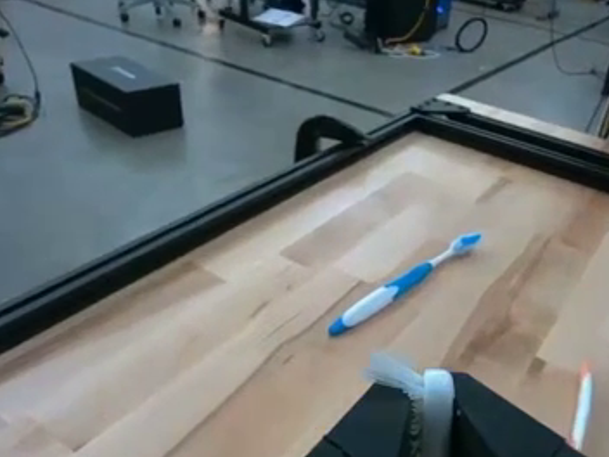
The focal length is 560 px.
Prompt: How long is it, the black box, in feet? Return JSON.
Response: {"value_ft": 2}

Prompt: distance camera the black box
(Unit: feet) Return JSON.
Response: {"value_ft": 8}

